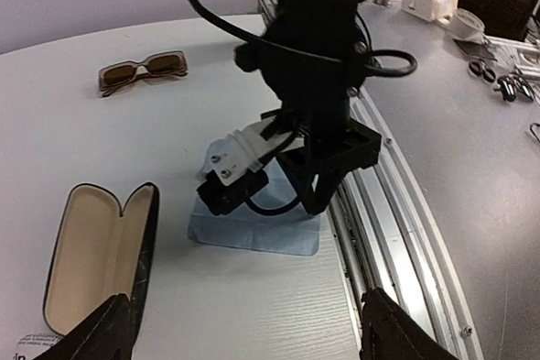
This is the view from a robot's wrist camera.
side offset from the jaws to the light-blue cloth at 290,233 = right 53 mm
the case at 103,253 left/right from fingers = left 136 mm
the case at 103,253 ahead of fingertips along the approach axis = 152 mm
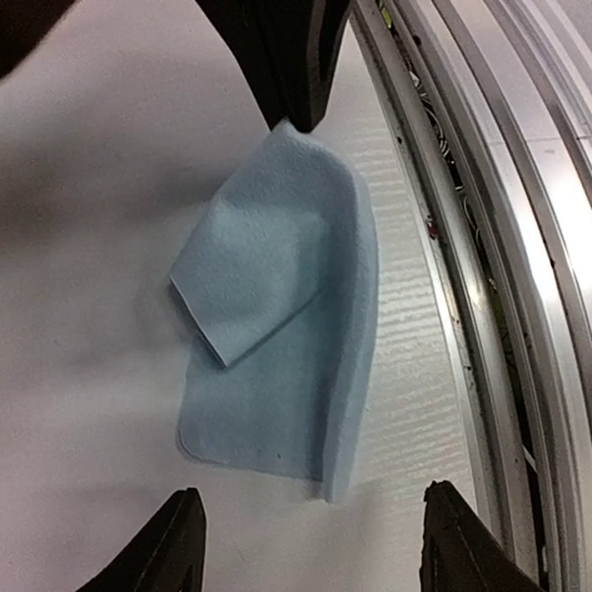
side offset from the jaws to the light-blue cloth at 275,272 = left 8 mm
the light-blue cloth ahead of fingertips along the approach axis = 67 mm
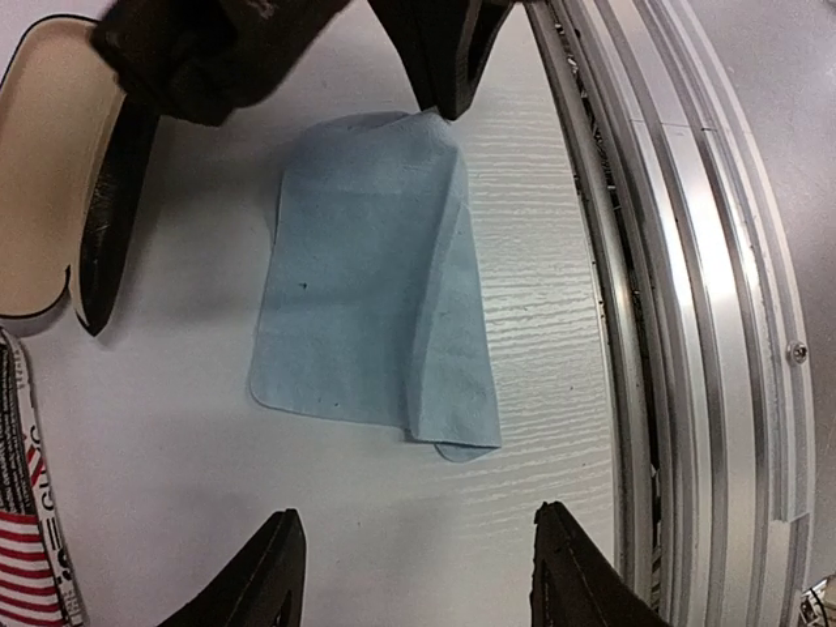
side offset from the jaws to the light-blue cloth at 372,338 = left 12 mm
the light-blue cloth ahead of fingertips along the approach axis = 85 mm
